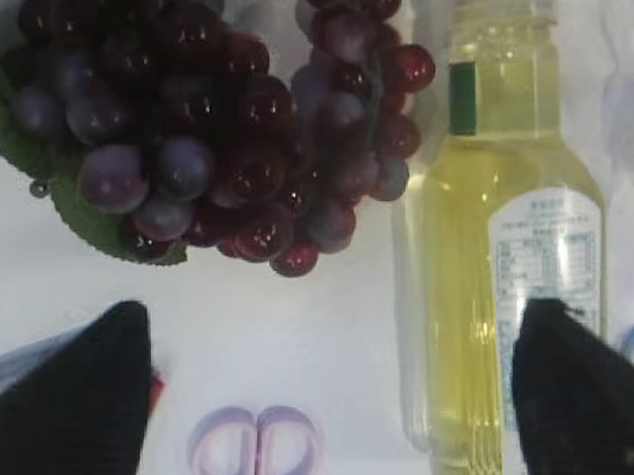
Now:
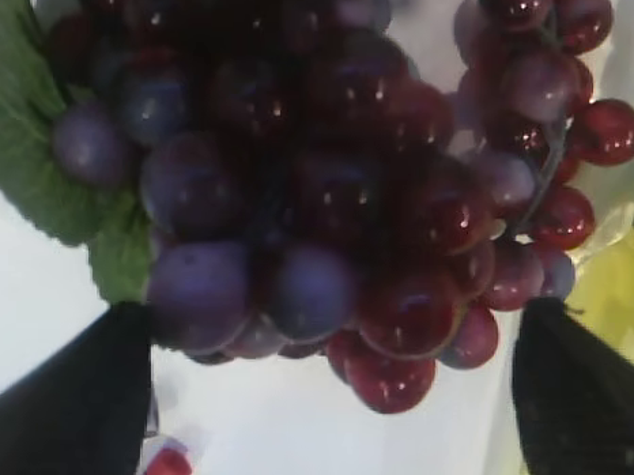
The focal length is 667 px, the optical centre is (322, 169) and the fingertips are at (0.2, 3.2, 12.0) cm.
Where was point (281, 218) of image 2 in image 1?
[162, 129]
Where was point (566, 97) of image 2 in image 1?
[366, 42]
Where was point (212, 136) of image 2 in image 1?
[108, 82]
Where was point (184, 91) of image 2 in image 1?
[89, 62]
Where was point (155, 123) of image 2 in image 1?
[73, 82]
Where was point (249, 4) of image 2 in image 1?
[122, 3]
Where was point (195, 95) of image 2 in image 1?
[95, 62]
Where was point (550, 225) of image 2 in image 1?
[386, 140]
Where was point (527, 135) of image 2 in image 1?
[350, 75]
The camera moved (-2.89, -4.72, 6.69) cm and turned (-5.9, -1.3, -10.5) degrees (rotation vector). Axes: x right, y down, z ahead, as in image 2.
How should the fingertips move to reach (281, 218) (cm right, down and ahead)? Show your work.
Match in image 1: (162, 129)
Lens distortion: small
With the camera's turn undone = (162, 129) rotated by (5.9, 1.3, 10.5) degrees = (192, 33)
Shift in y = 33 - 218 = -185 px
Pixels from centre = 33 - 169 = -136 px
Depth = (focal length · move down - pixels from centre · move ahead) / shift = (667 · (-4.72) - (-136) · 6.69) / (-185) = (-3148.24 - (-909.84)) / (-185) = -2238.4 / (-185) = 12.1 cm
Right of the camera = (x - centre x) · depth / focal length = (281 - 322) · 12.1 / 667 = -0.7 cm
Down from the camera = (y - centre y) · depth / focal length = (218 - 169) · 12.1 / 667 = 0.9 cm
From the fingertips = (right, down, depth) - fingertips = (-0.7, 0.9, 12.1) - (0.2, 3.2, 12.0) = (-0.9, -2.3, 0.1) cm
Would closing now pinch that exact spot? no
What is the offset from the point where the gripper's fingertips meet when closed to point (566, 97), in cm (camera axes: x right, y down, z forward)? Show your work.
Match in image 1: (366, 42)
Lens distortion: small
With the camera's turn undone = (366, 42) rotated by (5.9, 1.3, 10.5) degrees = (412, -19)
Shift in x = 412 - 566 = -154 px
Pixels from centre = 412 - 322 = 90 px
Depth = (focal length · move right - pixels from centre · move ahead) / shift = (667 · (-2.89) - 90 · 6.69) / (-154) = (-1927.63 - 602.1) / (-154) = -2529.73 / (-154) = 16.4 cm
Right of the camera = (x - centre x) · depth / focal length = (566 - 322) · 16.4 / 667 = 6.0 cm
Down from the camera = (y - centre y) · depth / focal length = (97 - 169) · 16.4 / 667 = -1.8 cm
From the fingertips = (right, down, depth) - fingertips = (6.0, -1.8, 16.4) - (0.2, 3.2, 12.0) = (5.8, -5.0, 4.4) cm
Would closing now pinch that exact spot? no
